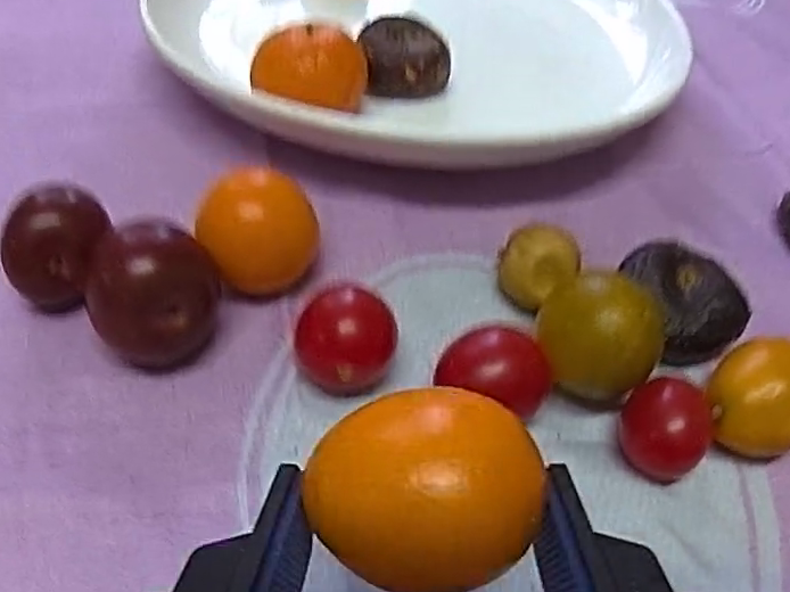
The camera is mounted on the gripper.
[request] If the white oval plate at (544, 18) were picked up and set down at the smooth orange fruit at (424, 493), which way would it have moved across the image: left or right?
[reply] left
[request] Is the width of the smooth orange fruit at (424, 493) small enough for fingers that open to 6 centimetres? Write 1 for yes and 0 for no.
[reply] 1
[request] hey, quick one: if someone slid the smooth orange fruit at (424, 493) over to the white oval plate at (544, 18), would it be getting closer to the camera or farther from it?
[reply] farther
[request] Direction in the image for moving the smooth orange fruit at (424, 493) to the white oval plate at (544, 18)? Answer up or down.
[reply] up
